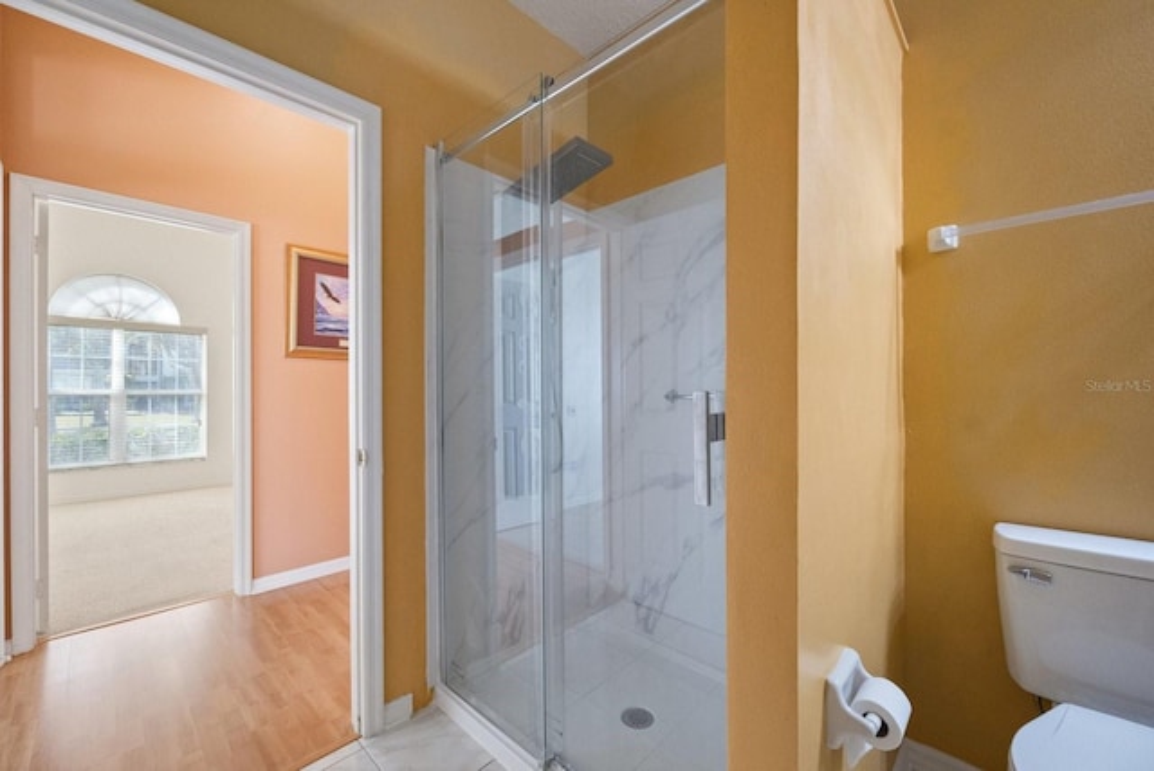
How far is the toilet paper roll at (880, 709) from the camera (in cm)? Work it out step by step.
Edge pixels: (864, 680), (901, 744)
Actual span ≈ 13.4 cm
Span in pixels = √((901 - 864)² + (744 - 680)²) = 74 px
Focal length ≈ 470 px
Depth = focal length · actual span / span in pixels = 470 · 13.4 / 74 = 85.1 cm
